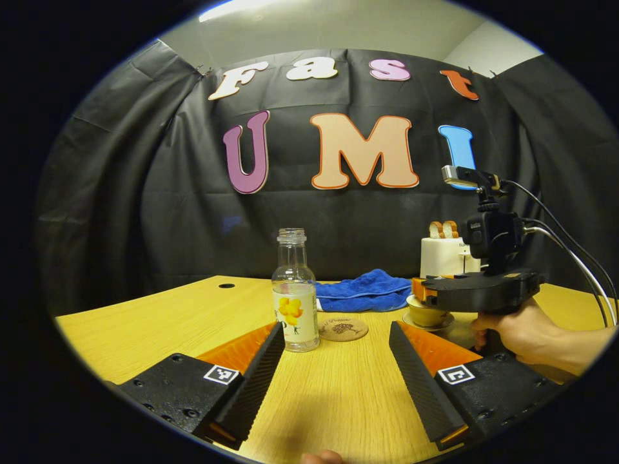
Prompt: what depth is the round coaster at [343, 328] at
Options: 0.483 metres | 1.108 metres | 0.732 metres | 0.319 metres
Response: 0.319 metres

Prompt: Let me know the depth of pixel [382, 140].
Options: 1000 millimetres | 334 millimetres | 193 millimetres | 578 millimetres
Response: 578 millimetres

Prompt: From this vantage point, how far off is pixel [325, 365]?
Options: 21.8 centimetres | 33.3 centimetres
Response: 21.8 centimetres

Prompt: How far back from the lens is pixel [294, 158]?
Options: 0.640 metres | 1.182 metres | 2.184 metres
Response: 0.640 metres

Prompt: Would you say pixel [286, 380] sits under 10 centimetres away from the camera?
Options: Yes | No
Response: No

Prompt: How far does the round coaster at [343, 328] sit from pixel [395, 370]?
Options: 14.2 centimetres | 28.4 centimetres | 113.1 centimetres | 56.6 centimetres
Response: 14.2 centimetres

